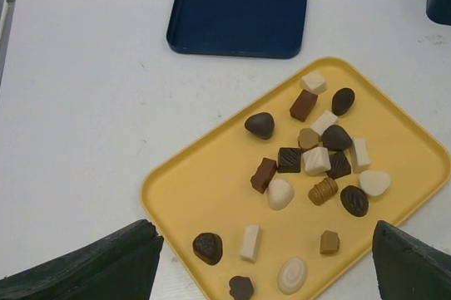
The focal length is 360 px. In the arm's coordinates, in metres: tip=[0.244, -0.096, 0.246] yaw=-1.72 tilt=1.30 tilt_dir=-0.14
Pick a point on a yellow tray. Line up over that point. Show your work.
Yellow tray: at (201, 198)
Where the gripper would land: (272, 296)
Offset right in the image ≈ -0.081 m
Offset up in the image ≈ 0.105 m
Image right, in the arm's axes = (cos(yaw), sin(yaw)) = (cos(-1.72), sin(-1.72)) = (-0.149, -0.989)
Image up, in the arm's axes = (-sin(yaw), cos(yaw)) = (0.989, -0.149)
Move = offset right × image right + offset up × image up = -0.081 × (-0.149, -0.989) + 0.105 × (0.989, -0.149) = (0.116, 0.064) m
New position = tip + move = (0.244, -0.096) + (0.116, 0.064) = (0.360, -0.032) m
Distance to move = √(0.116² + 0.064²) = 0.132 m
Lined up before moving (within 0.02 m)? 0.132 ≥ 0.02, so no
